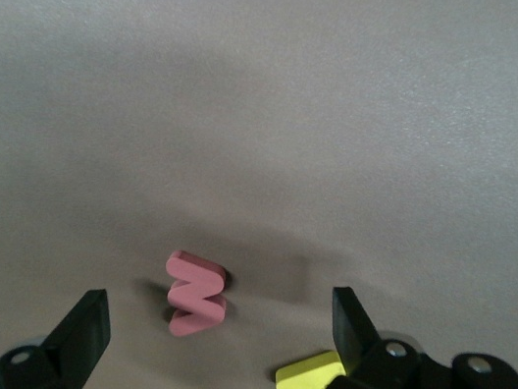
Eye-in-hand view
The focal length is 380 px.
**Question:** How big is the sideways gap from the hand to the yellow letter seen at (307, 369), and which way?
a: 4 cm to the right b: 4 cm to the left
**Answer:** a

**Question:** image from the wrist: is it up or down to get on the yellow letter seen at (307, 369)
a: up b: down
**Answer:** b

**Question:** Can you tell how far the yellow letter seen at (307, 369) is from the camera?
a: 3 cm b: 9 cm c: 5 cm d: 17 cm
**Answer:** d

